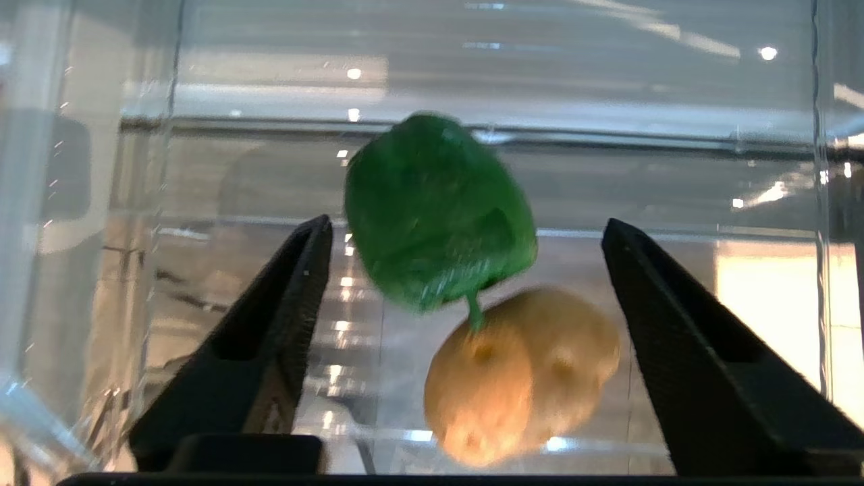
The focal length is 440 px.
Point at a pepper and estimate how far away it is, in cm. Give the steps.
Pixel: (436, 204)
Opposite edges: (378, 286), (492, 153)
Size in pixels = sqrt((492 - 378)^2 + (286 - 153)^2) = 175 px
True size: about 6.9 cm
Depth = focal length * true size / size in pixels = 440 * 6.9 / 175 = 17.3 cm
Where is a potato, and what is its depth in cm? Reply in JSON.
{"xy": [517, 376], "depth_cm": 16.8}
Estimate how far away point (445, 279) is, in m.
0.162
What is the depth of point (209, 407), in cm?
6.7
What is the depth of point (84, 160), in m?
0.233
